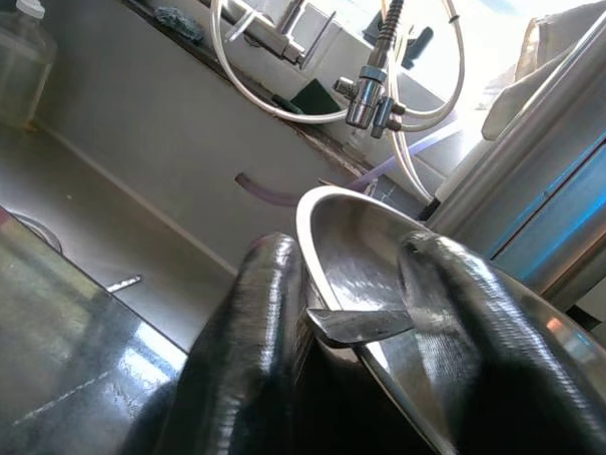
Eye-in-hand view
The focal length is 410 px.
What's nearer the camera in this picture, the surface at 560,188 or the surface at 200,203?
[a] the surface at 200,203
[b] the surface at 560,188
Answer: b
What is the Euclidean distance between the surface at 560,188 and the surface at 200,203?
[a] 73.9 cm
[b] 125.1 cm
[c] 211.8 cm
[d] 43.7 cm
Answer: d
What distance is the surface at 565,307 from the camera at?
[a] 26.8 cm
[b] 18.5 cm
Answer: a
What's the distance between the surface at 32,126 and the surface at 566,113?
[a] 65.6 cm
[b] 31.3 cm
Answer: a
Range to the surface at 566,113?
[a] 25.5 cm
[b] 16.1 cm
[c] 6.5 cm
[d] 10.2 cm
Answer: a
Length of the straight line joining the surface at 570,140 and the surface at 565,307?
[a] 17.7 cm
[b] 28.4 cm
[c] 11.0 cm
Answer: c
